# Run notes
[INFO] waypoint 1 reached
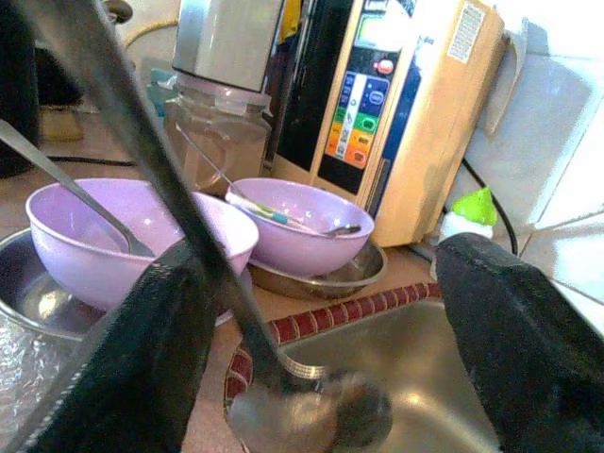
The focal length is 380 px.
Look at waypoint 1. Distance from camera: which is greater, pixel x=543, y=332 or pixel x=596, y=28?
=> pixel x=596, y=28
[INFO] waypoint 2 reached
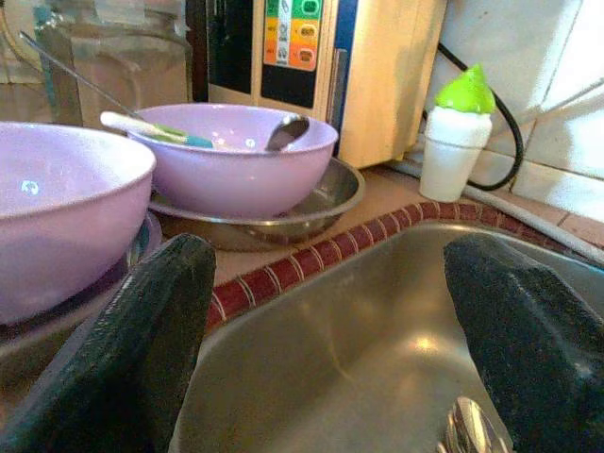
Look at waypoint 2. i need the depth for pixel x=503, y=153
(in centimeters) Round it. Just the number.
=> 38
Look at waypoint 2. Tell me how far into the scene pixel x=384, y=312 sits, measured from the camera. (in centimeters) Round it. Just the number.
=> 33
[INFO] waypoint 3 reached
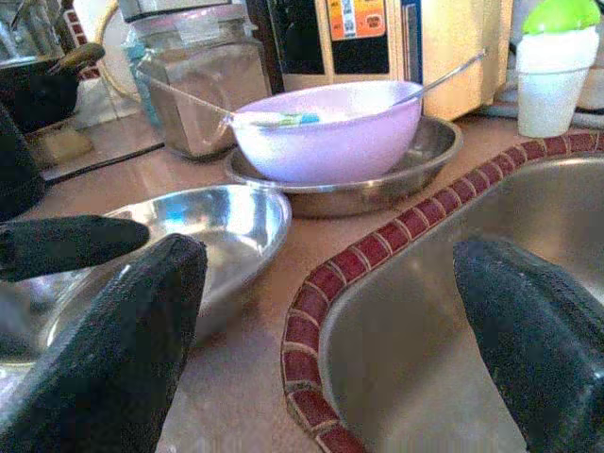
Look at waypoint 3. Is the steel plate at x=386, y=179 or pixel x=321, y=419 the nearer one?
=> pixel x=321, y=419
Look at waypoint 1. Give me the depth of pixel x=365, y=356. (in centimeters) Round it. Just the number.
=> 38
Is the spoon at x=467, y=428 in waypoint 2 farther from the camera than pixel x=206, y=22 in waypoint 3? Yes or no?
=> no
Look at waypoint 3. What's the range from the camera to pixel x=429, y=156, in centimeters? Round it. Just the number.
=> 29
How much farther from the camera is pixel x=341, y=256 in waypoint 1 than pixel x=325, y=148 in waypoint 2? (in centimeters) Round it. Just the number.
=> 9
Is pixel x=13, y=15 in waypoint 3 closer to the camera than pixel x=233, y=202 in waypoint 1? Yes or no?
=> no
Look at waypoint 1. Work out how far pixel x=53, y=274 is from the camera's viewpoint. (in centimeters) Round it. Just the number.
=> 21
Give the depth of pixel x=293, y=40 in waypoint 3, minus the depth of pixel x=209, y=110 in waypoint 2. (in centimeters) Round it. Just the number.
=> 10
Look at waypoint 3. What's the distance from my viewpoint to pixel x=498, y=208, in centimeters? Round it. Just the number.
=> 30
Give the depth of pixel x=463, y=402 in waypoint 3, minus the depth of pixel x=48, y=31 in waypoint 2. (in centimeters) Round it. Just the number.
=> -6
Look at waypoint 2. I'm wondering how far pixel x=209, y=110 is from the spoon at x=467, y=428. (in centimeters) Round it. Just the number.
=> 34
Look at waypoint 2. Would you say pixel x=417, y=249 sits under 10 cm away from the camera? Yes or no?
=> no
